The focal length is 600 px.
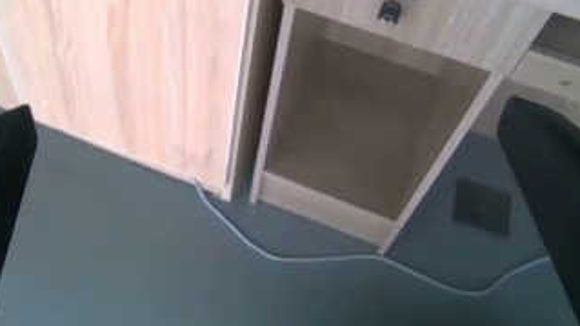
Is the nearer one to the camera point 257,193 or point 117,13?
point 117,13

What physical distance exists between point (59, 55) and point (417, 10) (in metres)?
0.61

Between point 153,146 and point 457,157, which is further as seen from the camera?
point 457,157

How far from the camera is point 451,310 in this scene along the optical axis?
1.20 meters

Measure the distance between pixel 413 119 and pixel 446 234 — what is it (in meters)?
0.24

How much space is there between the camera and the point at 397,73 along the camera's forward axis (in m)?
1.32

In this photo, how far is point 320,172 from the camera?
45.82 inches

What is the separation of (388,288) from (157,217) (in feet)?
1.56

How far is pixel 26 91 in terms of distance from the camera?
110.8 centimetres

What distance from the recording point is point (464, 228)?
51.00 inches

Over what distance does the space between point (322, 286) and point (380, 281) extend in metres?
0.12

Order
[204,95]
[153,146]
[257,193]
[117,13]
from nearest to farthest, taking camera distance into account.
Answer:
[117,13], [204,95], [153,146], [257,193]

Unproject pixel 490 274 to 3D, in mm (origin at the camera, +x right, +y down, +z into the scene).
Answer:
(388, 220, 1250)

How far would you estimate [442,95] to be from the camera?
3.609ft

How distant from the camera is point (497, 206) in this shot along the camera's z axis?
51.97 inches

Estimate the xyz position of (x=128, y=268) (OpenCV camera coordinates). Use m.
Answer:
(-0.316, 0.207, 1.129)

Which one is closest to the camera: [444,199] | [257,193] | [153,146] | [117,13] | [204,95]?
[117,13]

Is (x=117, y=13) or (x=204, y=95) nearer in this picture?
(x=117, y=13)

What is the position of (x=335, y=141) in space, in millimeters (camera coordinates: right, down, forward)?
(85, -42, 1205)

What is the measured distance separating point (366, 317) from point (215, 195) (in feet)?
1.25

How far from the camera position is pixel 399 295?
119.5cm

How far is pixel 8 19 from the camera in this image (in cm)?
95.6

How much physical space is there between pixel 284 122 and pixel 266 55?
24.4 cm
